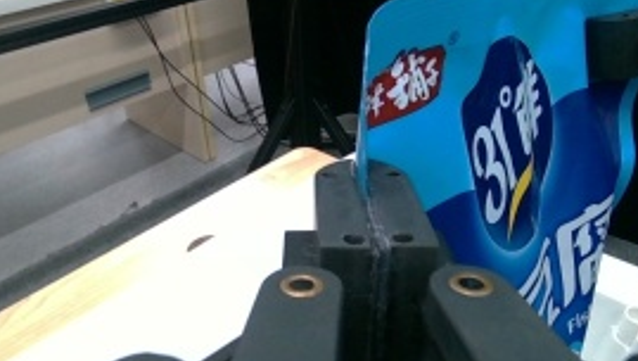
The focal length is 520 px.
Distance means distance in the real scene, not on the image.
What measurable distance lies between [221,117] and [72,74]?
23.67 inches

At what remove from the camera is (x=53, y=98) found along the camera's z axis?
1.387 metres

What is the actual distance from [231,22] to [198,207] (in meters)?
1.196

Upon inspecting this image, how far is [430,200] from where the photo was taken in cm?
15.0

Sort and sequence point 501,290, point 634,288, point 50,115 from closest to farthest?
point 501,290
point 634,288
point 50,115

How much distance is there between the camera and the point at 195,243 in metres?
0.598

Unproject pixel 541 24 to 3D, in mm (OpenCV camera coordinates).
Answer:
(71, -50, 165)

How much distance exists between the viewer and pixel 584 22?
0.584 ft

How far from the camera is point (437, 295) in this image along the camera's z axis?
0.070m

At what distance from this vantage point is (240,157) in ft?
6.126

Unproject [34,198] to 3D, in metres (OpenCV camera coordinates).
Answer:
(-0.956, 0.060, 1.688)

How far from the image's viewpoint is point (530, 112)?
0.168 meters

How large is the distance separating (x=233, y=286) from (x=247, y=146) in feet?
4.765

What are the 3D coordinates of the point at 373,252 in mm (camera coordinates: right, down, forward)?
(9, 11, 82)

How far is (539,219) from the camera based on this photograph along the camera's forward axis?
182mm

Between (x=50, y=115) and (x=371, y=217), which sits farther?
(x=50, y=115)

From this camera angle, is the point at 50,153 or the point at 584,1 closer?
the point at 584,1

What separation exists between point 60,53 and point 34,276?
614 mm

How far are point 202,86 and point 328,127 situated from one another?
1.554 ft

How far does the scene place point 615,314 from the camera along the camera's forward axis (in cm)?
39.0

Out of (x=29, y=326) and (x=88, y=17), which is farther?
(x=88, y=17)

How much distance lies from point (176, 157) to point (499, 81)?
71.62 inches

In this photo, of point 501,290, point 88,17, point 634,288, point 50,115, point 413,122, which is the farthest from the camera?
point 50,115
